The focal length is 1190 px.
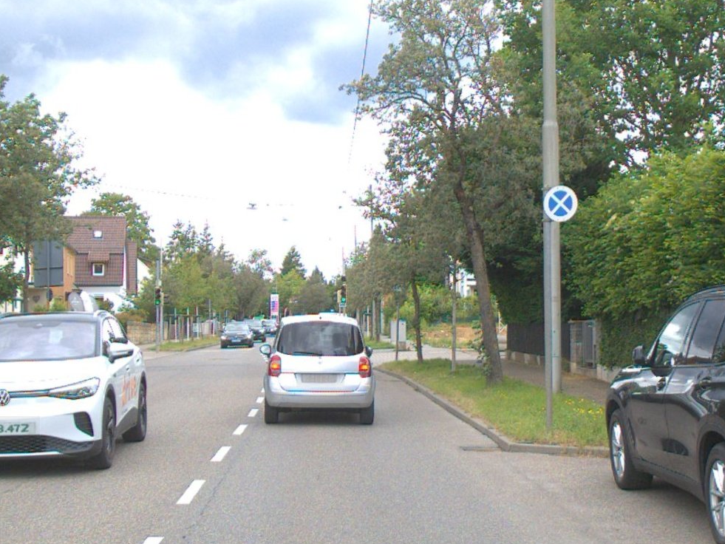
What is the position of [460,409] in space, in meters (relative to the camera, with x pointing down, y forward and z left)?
(2.22, 20.08, -1.65)

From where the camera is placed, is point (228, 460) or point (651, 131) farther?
point (651, 131)

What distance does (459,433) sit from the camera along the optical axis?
16.7 m

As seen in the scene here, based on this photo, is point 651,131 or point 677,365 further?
point 651,131

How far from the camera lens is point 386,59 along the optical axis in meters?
21.8

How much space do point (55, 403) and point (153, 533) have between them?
389cm

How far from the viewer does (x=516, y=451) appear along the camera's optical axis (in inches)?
561

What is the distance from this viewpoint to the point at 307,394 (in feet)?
55.3

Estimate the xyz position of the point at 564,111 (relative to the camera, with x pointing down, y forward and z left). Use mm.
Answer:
(-2921, 22951, -3887)

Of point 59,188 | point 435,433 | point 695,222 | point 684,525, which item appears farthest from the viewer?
point 59,188

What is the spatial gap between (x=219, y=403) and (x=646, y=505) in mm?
13234

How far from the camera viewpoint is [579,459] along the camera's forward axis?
13.3 m

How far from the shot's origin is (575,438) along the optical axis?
14.0 m

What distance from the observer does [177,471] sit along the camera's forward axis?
12.5 meters

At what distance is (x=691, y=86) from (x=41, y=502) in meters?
24.1

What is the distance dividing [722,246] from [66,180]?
71.6 ft

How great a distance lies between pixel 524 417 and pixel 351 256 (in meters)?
53.9

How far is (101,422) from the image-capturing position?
1257 cm

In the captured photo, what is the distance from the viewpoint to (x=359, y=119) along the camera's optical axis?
21.7 meters

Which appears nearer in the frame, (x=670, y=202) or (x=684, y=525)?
(x=684, y=525)

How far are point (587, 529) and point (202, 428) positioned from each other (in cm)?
935

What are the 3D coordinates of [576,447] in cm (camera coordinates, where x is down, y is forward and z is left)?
(194, 1375, -249)

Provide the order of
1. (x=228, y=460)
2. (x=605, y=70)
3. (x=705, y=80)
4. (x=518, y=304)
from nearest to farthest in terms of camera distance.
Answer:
(x=228, y=460) < (x=605, y=70) < (x=705, y=80) < (x=518, y=304)
